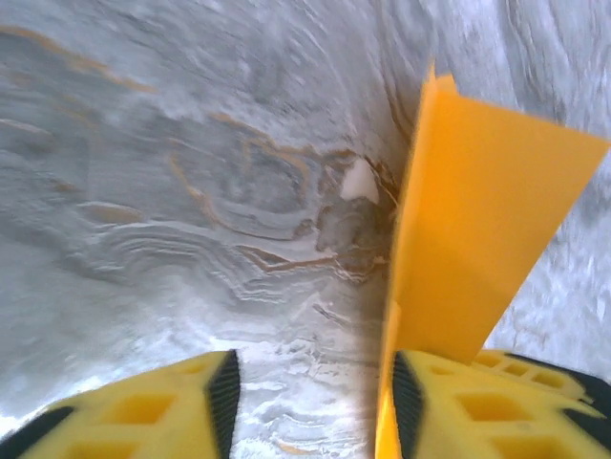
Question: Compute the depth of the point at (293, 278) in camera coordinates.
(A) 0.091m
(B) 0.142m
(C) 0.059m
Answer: (B) 0.142m

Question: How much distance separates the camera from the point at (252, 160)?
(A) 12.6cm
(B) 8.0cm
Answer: (A) 12.6cm

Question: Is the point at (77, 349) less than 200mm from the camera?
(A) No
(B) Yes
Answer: (B) Yes

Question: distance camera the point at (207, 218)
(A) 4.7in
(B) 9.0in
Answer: (A) 4.7in

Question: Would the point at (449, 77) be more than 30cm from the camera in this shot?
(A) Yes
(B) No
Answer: (B) No

